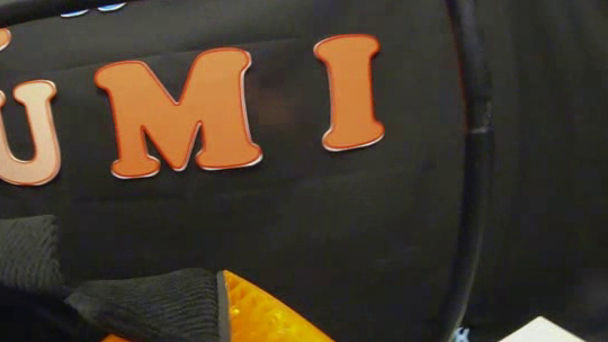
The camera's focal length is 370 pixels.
What distance separates the surface at (189, 249) from the camera? Tell me briefly.
Depth: 89.1 centimeters.
Give me the depth of the surface at (482, 43). Answer in a sentence.
The surface at (482, 43) sits about 18.0 centimeters away.
How far is the surface at (459, 131) from where the picture was taken? Tell me briefly.
Roughly 98.9 centimeters from the viewpoint.
Estimate the real-world distance between the surface at (459, 131) and the surface at (256, 159). Tell me briefly.
~59.8 centimeters
In this photo, does the surface at (203, 235) lie less than 40 centimeters from the point the shot was taken from? (Y/N)
N
